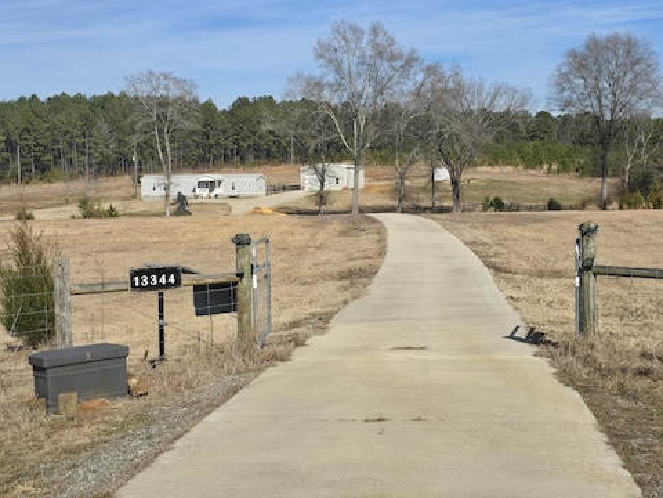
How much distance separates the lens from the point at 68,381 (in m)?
7.75

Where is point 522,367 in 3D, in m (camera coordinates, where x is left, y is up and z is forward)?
(-2.19, -1.35, 9.43)

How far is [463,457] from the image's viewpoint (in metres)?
5.86

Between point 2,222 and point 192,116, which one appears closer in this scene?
point 2,222

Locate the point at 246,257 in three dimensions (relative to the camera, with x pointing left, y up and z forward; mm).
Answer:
(1102, -116, 10730)

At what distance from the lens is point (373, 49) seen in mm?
60534

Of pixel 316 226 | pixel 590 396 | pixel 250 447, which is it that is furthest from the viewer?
pixel 316 226

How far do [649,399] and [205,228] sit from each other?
3948 cm

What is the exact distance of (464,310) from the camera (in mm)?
15265

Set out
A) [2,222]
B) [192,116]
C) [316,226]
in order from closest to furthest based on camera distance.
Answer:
1. [316,226]
2. [2,222]
3. [192,116]

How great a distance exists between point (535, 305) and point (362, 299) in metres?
3.63

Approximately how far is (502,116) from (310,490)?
6792cm

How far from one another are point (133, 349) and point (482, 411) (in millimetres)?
9411

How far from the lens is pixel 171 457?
6004mm

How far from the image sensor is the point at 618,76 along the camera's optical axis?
70.4m

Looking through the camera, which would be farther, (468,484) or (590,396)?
(590,396)

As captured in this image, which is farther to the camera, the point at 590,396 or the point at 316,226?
the point at 316,226

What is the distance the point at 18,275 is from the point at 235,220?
33.3 metres

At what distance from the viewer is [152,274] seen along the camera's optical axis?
31.7ft

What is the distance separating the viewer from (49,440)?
22.1 ft

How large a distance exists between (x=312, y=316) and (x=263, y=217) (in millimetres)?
34039

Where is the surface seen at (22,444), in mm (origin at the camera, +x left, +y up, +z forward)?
(2468, -1563, 6631)

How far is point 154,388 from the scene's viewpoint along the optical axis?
864cm
